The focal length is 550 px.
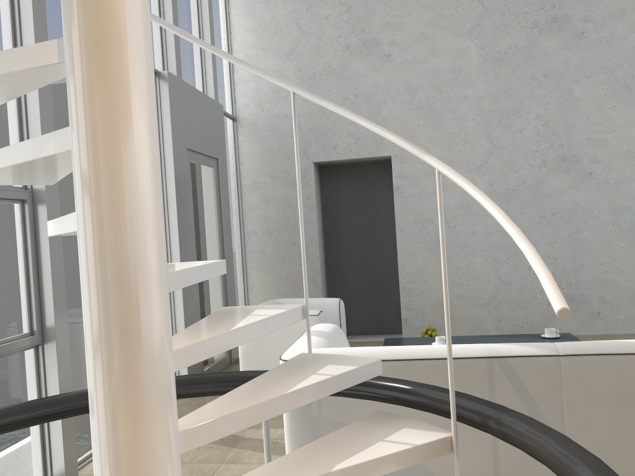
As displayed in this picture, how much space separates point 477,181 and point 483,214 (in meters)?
0.37

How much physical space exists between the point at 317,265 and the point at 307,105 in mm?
1861

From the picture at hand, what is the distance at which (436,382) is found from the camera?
99.3 inches

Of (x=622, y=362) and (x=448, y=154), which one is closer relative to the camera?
(x=622, y=362)

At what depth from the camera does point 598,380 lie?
2404mm

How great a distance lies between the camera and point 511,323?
6.04m

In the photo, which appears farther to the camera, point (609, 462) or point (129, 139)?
point (609, 462)

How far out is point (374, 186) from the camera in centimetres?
662

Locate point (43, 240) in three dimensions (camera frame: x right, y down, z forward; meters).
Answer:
(-1.46, 0.01, 2.94)

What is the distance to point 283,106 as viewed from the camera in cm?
643

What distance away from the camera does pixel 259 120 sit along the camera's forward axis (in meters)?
6.48

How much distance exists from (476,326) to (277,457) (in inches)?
140

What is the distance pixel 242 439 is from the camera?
3501 mm

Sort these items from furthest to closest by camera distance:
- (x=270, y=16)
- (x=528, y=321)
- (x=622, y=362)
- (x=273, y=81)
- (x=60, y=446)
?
(x=270, y=16)
(x=528, y=321)
(x=60, y=446)
(x=622, y=362)
(x=273, y=81)

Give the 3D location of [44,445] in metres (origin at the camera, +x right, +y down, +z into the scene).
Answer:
(-1.46, 1.12, 2.95)

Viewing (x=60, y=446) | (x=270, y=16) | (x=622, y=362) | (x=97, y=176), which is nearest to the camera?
(x=97, y=176)

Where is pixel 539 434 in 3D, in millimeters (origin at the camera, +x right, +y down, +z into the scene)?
(615, 546, 1526)

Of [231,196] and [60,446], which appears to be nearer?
[60,446]

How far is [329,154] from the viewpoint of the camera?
6347mm

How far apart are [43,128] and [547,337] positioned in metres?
3.62

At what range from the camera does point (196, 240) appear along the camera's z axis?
5006 mm

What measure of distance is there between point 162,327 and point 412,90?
5415 mm

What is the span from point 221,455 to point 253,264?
341 cm
